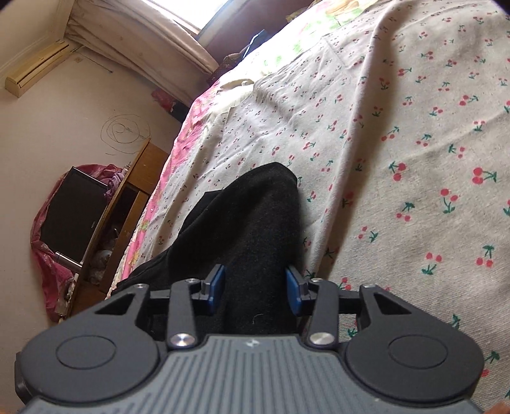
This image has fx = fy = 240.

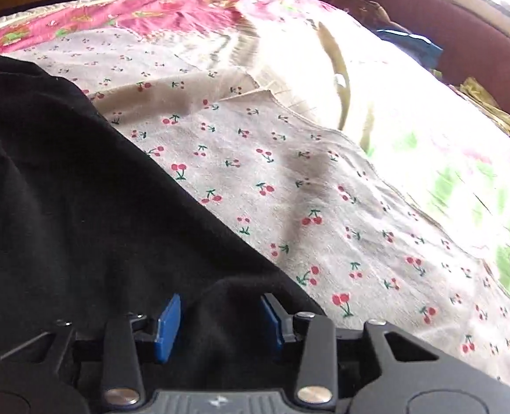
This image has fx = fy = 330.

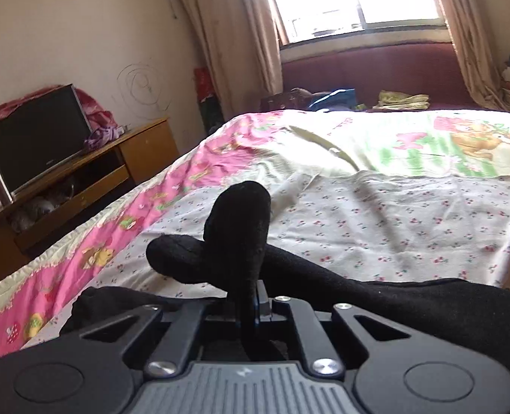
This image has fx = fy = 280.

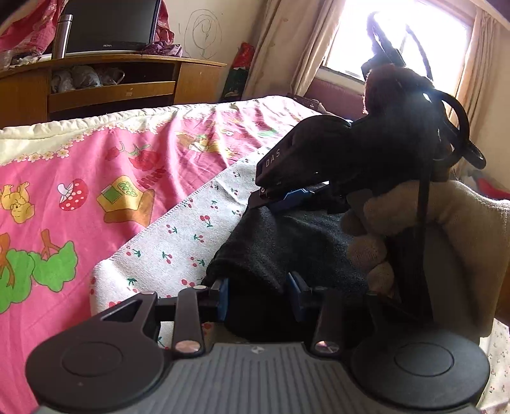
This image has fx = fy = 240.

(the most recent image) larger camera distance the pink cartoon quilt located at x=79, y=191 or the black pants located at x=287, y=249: pink cartoon quilt
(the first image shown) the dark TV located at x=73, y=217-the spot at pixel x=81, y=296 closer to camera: spot at pixel x=81, y=296
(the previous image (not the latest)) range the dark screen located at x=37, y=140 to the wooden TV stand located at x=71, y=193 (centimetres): 42.5
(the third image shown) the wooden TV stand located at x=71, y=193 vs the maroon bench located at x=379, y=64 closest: wooden TV stand
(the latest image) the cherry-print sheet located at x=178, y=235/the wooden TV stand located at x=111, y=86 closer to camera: cherry-print sheet
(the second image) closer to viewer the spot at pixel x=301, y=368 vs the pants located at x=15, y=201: spot at pixel x=301, y=368
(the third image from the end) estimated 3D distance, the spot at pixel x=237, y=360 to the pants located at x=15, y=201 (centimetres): 16.4
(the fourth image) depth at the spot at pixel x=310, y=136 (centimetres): 12.3
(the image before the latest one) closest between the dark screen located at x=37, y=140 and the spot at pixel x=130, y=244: spot at pixel x=130, y=244
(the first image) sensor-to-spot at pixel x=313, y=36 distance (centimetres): 40.6
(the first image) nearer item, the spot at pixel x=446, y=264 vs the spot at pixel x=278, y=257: spot at pixel x=446, y=264
